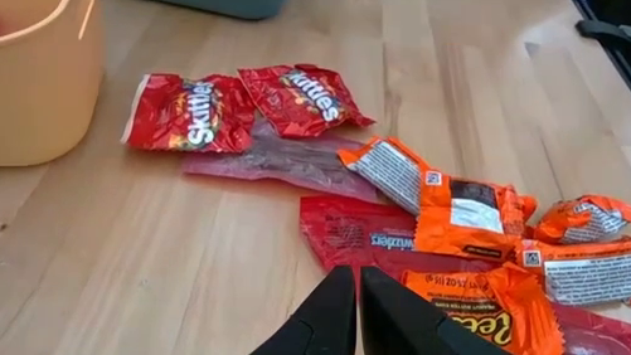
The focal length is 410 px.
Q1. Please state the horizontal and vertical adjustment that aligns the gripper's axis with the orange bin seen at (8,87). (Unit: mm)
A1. Aligning the claw with the orange bin seen at (8,87) in the tool frame takes 144 millimetres left and 48 millimetres up.

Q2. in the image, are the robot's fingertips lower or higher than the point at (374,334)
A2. In the image, the robot's fingertips appear higher than the point at (374,334).

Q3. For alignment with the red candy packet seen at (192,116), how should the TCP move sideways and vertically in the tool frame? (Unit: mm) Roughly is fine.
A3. The horizontal and vertical correction to target the red candy packet seen at (192,116) is 88 millimetres left and 29 millimetres up.

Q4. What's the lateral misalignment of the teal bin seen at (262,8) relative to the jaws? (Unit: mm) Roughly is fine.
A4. Seen from the wrist camera, the teal bin seen at (262,8) is offset from the fingertips by 61 millimetres left.

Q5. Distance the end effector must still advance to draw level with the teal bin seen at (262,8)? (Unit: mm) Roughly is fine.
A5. In the pointing direction, the distance still to close between the jaws and the teal bin seen at (262,8) is 271 millimetres.

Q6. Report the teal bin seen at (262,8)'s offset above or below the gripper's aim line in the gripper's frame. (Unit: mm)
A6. In the gripper's frame, the vertical correction needed to align with the teal bin seen at (262,8) is 102 millimetres up.

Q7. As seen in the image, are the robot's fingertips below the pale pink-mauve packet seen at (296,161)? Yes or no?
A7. Yes.

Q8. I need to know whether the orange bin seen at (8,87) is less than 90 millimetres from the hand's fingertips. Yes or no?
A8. No.

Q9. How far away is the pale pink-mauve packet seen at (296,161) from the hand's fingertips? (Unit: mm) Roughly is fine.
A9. The gap from the gripper tips to the pale pink-mauve packet seen at (296,161) is around 143 millimetres.

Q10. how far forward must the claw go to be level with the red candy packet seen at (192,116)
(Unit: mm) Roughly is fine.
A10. The approach depth from the fingertips to the red candy packet seen at (192,116) is about 149 millimetres.

